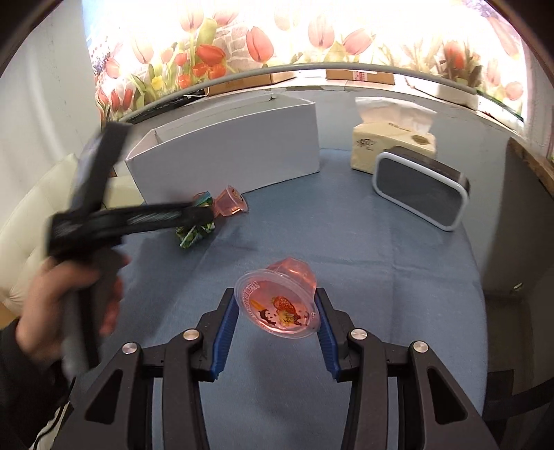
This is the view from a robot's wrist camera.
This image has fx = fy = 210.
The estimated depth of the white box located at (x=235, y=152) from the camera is 279 millimetres.
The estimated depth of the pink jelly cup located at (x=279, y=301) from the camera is 100 millimetres.
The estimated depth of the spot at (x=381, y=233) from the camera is 228 millimetres.
